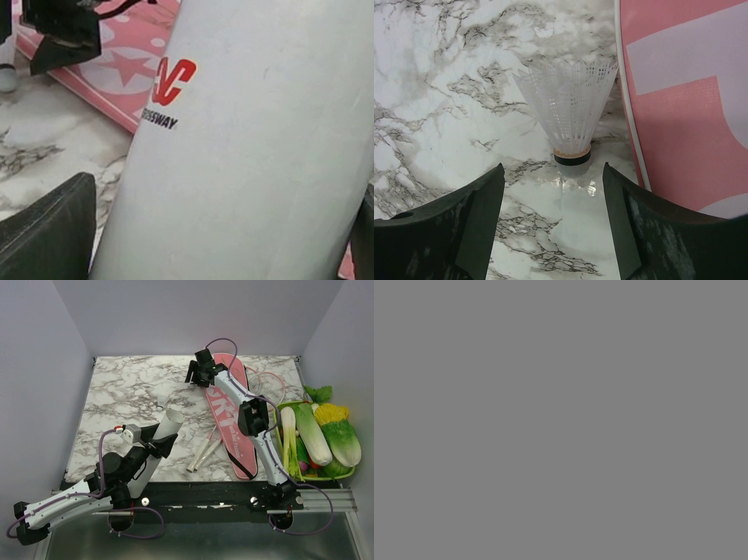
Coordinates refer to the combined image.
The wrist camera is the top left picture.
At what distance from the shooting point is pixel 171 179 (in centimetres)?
11.1

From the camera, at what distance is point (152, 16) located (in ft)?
2.287

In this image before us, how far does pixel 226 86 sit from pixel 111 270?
0.049 meters

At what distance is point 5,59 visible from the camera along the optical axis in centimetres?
56.6

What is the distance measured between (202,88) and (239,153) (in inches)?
0.65

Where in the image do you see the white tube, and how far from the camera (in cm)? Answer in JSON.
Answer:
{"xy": [243, 200], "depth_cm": 10.5}

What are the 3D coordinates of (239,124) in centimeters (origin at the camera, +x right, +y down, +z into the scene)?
(1.1, -0.3, 10.6)

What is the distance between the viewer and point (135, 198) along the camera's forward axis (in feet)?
0.383

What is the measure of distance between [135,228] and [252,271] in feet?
0.090

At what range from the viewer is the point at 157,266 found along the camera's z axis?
10.9 centimetres

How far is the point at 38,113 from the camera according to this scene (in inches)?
21.82

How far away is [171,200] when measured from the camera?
0.110m

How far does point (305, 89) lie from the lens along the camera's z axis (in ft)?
0.344

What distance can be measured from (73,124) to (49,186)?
0.092m

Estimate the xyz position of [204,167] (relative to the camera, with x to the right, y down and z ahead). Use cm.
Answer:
(0.4, 0.6, 10.8)
